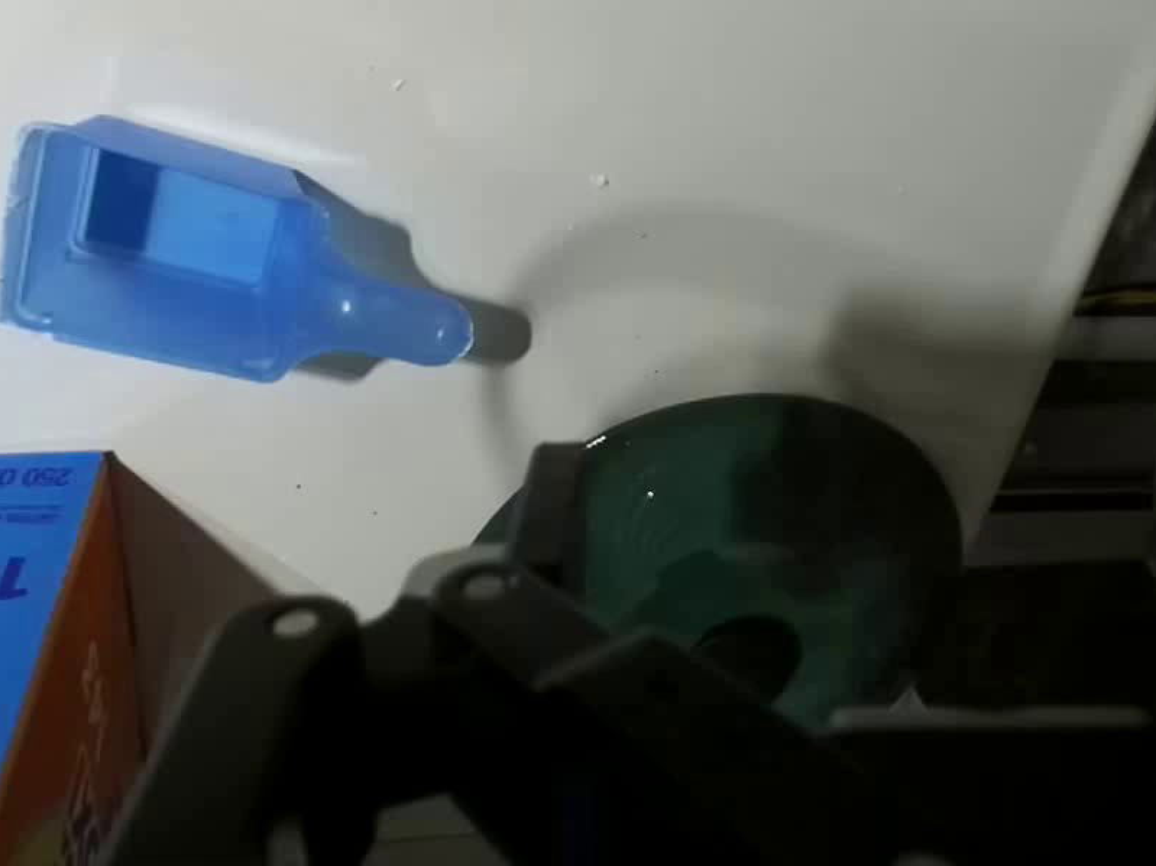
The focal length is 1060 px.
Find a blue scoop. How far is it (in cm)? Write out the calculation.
Position in the image: (232, 308)
Opposite edges: (216, 373), (268, 163)
Size in the image = √((268 - 216)² + (373 - 163)²) = 216 px
True size ≈ 6.7 cm
Depth = focal length · true size / size in the image = 1060 · 6.7 / 216 = 32.9 cm
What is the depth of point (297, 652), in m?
0.102
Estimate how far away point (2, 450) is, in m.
0.361
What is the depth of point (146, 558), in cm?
39.3
